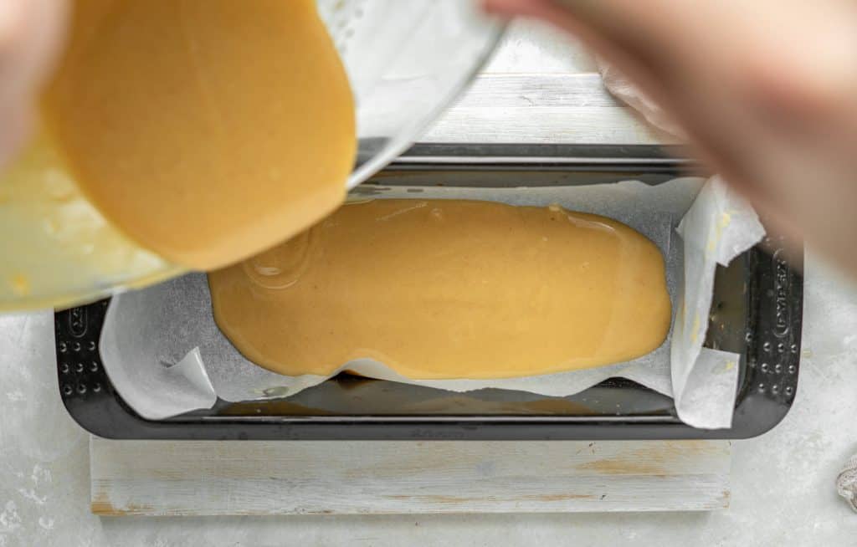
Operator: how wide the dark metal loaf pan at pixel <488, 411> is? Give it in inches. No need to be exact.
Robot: approximately 5 in
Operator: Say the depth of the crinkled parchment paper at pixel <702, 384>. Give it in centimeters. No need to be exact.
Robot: approximately 49 cm
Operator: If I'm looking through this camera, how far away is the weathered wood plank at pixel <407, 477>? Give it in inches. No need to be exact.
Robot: approximately 21 in
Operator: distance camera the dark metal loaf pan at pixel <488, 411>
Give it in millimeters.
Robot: approximately 503 mm
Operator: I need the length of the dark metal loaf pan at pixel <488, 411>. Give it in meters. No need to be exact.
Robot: approximately 0.29 m
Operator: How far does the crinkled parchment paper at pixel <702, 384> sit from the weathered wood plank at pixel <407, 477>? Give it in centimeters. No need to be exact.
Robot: approximately 13 cm
